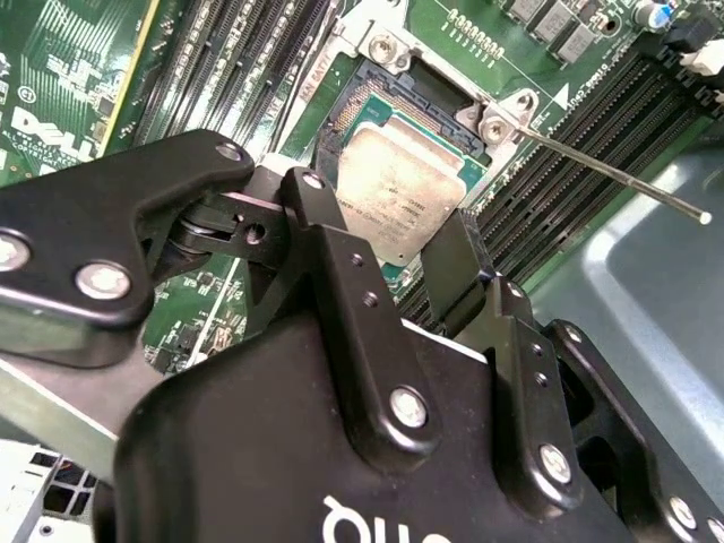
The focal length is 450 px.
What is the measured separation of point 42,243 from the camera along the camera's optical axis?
0.200 feet

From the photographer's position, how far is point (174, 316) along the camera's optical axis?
0.658 feet

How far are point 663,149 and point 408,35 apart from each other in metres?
0.10

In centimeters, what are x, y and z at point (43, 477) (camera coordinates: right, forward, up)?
(-15.2, 21.3, -10.0)

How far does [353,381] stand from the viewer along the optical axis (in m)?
0.07

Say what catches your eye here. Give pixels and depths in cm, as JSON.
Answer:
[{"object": "open socket", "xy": [414, 112], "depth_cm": 15.0}, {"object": "green motherboard", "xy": [68, 68], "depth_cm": 14.0}, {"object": "latch lever", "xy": [610, 173], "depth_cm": 11.5}, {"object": "cpu", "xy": [395, 187], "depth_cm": 14.9}]

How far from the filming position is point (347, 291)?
0.08 m

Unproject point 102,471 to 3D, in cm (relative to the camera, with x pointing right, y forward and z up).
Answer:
(-3.6, 6.2, -2.8)

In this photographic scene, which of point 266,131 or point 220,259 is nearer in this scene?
point 266,131

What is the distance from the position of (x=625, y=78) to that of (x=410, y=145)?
0.07 meters

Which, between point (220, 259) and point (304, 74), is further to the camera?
point (220, 259)

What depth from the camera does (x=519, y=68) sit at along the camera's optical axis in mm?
145

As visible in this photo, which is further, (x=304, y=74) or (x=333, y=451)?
(x=304, y=74)

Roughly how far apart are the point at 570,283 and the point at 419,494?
0.486ft

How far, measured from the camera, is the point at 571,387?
0.12m

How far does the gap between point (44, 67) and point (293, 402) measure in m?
0.14

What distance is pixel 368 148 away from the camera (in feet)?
0.46

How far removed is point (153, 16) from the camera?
4.16 inches
